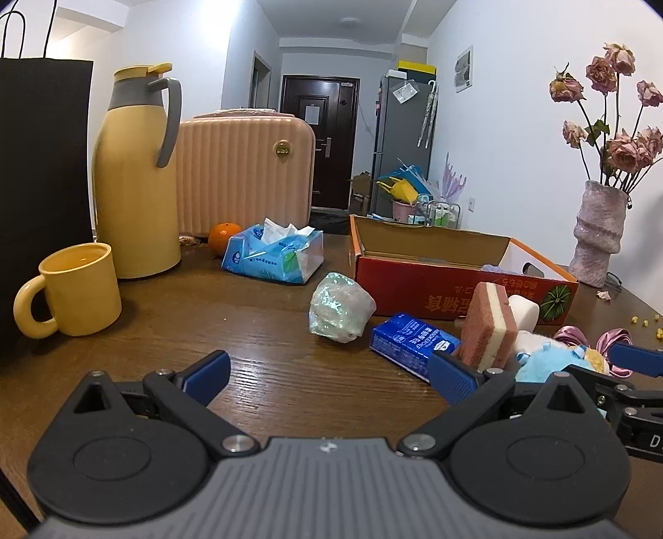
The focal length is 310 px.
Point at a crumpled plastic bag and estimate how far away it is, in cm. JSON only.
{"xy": [340, 307], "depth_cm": 29.3}
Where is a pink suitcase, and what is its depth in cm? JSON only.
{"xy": [245, 174], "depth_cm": 51.7}
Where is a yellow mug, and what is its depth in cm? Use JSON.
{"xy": [75, 290], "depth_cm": 24.1}
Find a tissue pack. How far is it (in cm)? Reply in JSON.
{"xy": [274, 257], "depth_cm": 42.7}
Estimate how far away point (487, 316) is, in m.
0.236
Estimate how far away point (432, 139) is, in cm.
283.2
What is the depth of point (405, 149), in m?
2.906
